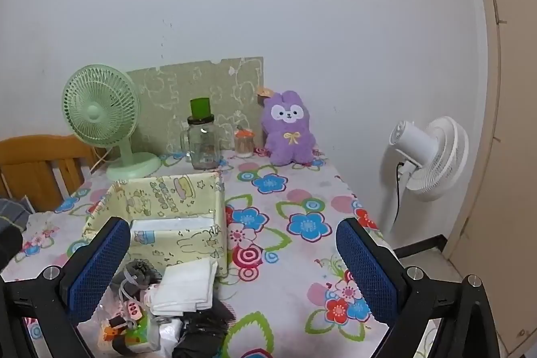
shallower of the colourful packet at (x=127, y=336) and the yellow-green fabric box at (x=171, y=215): colourful packet
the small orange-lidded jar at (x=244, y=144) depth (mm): 694
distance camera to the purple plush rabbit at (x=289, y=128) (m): 0.636
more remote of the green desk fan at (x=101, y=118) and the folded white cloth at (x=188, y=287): green desk fan
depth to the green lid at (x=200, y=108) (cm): 61.4
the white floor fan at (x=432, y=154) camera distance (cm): 57.6
